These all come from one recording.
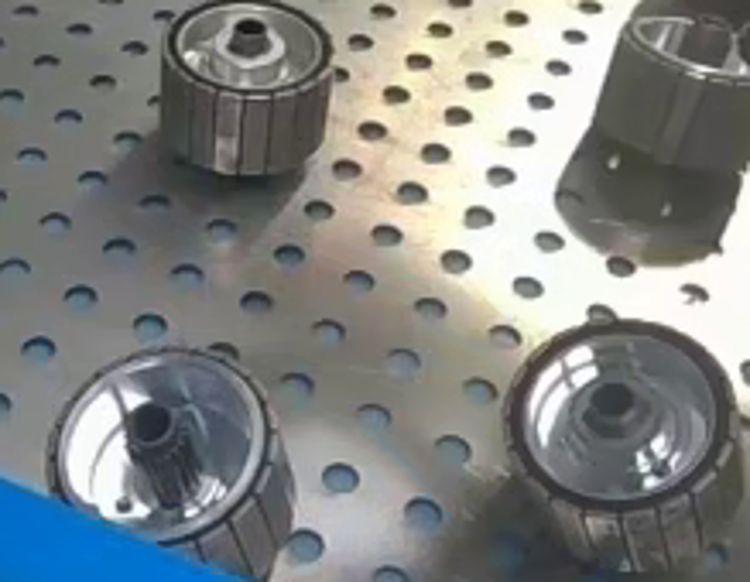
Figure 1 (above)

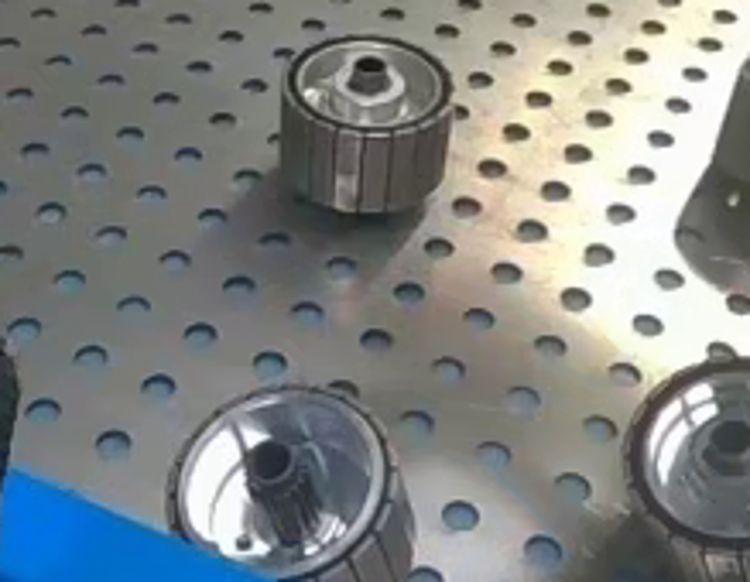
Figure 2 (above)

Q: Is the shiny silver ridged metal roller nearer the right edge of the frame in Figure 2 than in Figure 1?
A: yes
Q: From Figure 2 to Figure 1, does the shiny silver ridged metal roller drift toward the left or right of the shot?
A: left
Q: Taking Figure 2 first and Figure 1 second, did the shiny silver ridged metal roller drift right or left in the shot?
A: left
